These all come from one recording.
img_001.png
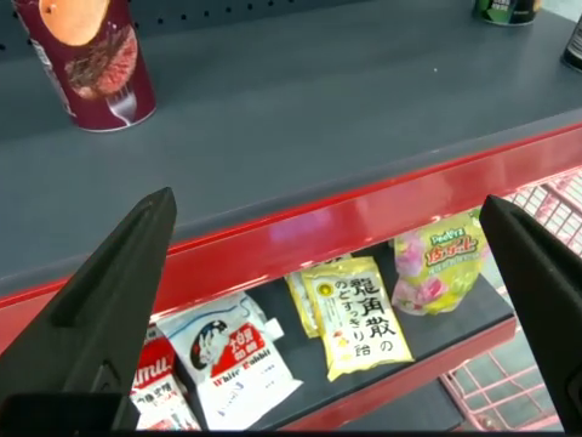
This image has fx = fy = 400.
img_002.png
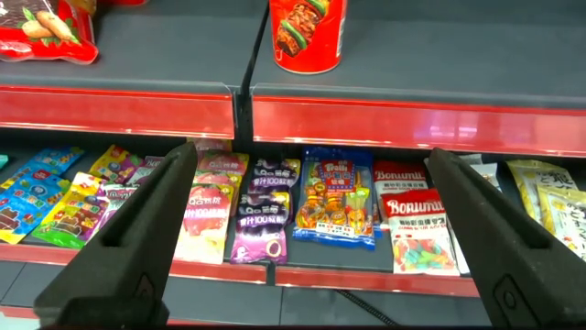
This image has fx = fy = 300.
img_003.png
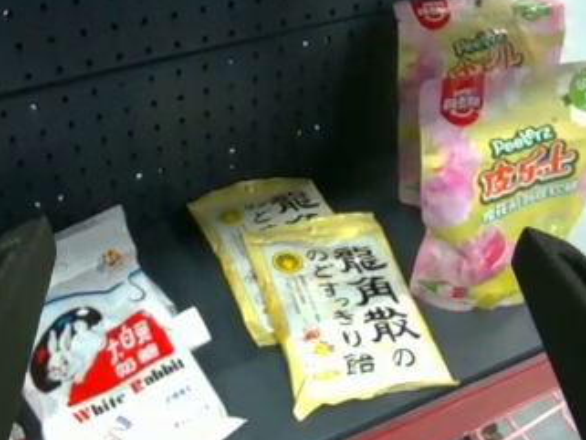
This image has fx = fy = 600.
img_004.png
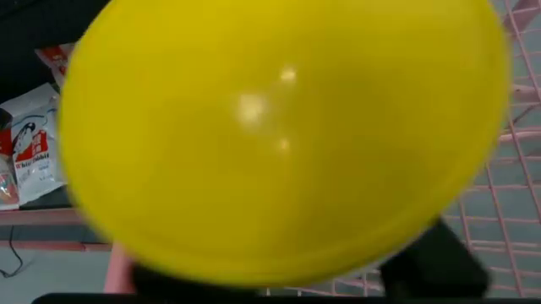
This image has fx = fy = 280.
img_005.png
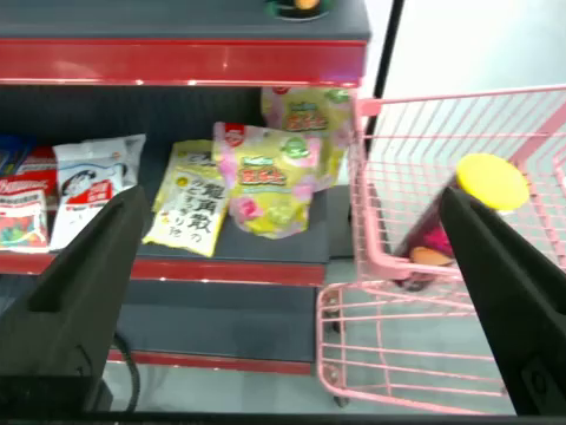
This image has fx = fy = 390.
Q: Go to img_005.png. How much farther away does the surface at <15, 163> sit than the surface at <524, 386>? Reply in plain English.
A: It's 27.9 inches deeper.
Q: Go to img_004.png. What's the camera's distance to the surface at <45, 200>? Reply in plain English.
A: About 20.7 inches.
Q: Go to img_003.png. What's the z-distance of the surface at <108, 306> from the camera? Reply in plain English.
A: 17.8 inches, roughly.
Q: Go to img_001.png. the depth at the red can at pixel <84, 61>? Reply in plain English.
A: About 10.3 inches.
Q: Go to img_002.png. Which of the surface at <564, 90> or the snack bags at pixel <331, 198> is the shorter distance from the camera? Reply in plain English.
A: It's the surface at <564, 90>.
